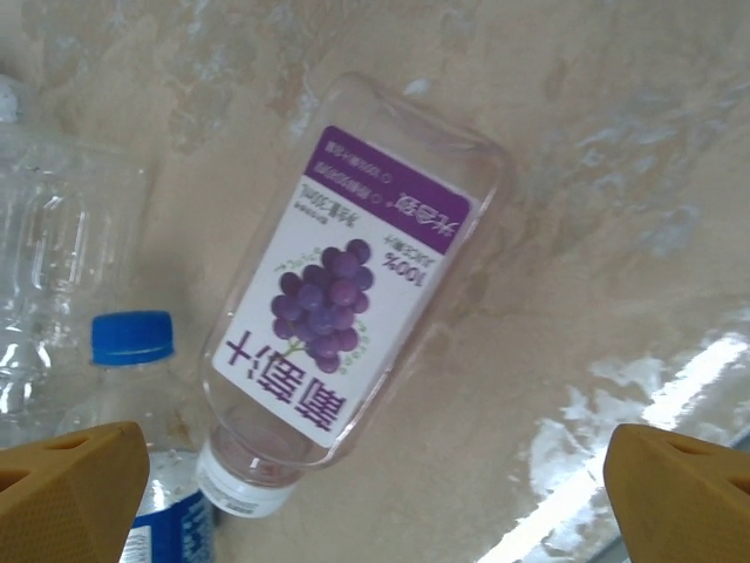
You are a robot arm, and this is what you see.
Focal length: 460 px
Q: Would a gripper entering from the right border of the photo reach the blue cap seen at (134, 337) sooner than one entering from the left border?
A: no
Q: If the arm on the image's left takes whichever of the two is further left, which does it take, the blue label seen at (176, 534) or the purple label seen at (415, 204)?
A: the blue label
Q: In the camera image, which way should you move to go from the purple label seen at (415, 204) toward the blue label seen at (176, 534), right or left?
A: left
Q: Would pushing the blue cap seen at (134, 337) away from the grape-label bottle seen at (391, 192) send it rightward in this image?
A: no
Q: From the camera's view, which way should the grape-label bottle seen at (391, 192) be slid if it is meant to get closer to the blue-capped bottle seen at (138, 389) sideways: right or left?
A: left
